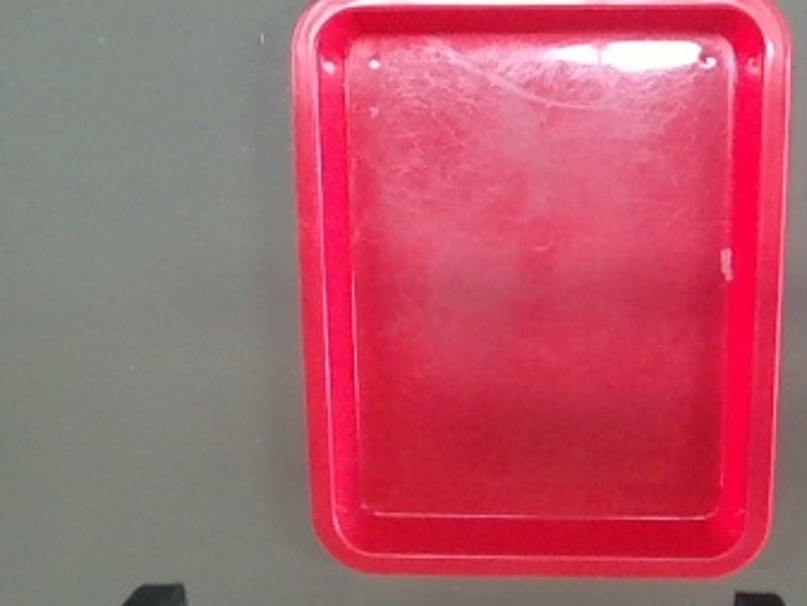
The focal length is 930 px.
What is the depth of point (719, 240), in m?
0.531
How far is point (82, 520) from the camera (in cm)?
57.6
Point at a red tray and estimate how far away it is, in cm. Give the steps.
Pixel: (324, 293)
Edge pixels: (300, 280), (781, 280)
Size in pixels = 781 − 300 = 481 px
True size ≈ 26.7 cm
Depth = focal length × true size ÷ size in pixels = 930 × 26.7 ÷ 481 = 51.6 cm
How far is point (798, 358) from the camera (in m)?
0.541
